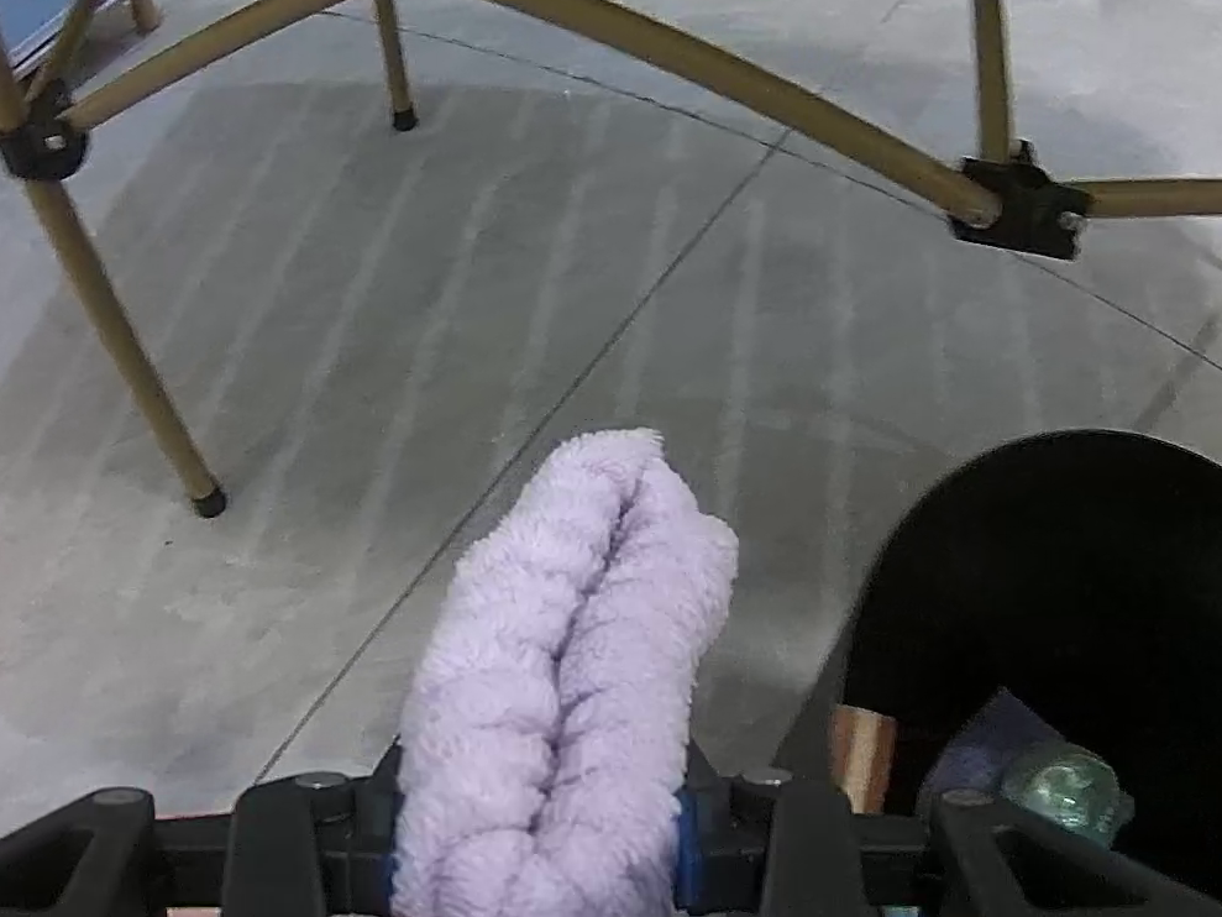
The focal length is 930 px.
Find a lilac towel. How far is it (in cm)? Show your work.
Position in the image: (547, 705)
Edges: (411, 686), (686, 737)
Span in the image = sqrt((686 - 411)^2 + (737 - 686)^2) = 280 px
Actual span ≈ 3.7 cm
Distance = focal length * actual span / span in the image = 930 * 3.7 / 280 = 12.3 cm
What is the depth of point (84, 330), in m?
0.701
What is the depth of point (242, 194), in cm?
77.6
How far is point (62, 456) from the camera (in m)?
0.634
